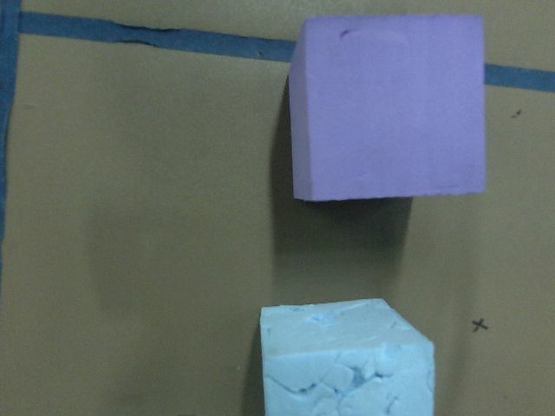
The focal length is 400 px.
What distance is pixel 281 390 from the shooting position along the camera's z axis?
13.6cm

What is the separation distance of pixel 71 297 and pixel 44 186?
0.053 meters

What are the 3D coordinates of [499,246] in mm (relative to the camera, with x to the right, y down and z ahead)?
(110, 20, 200)

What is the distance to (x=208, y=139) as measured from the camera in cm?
18.8

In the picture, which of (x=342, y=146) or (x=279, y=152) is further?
(x=279, y=152)

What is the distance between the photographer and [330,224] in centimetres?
19.3

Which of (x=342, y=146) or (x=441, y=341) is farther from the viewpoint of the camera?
(x=441, y=341)

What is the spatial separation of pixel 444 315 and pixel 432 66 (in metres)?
0.125

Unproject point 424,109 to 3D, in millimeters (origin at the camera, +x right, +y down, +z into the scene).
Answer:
(49, -32, 133)

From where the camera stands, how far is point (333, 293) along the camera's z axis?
7.68 inches

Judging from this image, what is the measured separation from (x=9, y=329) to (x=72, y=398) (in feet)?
0.142

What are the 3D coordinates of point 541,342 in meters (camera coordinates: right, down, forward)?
(0.134, 0.070, 0.204)

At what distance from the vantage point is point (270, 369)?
13.6 cm

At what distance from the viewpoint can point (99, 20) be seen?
18.2 centimetres

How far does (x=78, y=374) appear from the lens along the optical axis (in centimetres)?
18.8

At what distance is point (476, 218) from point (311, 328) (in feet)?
0.334

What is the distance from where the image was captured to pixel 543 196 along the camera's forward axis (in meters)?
0.200

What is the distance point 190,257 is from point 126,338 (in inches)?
1.91

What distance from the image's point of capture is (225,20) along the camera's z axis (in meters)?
0.186

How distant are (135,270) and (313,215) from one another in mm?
88

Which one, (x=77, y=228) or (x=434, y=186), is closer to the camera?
(x=434, y=186)
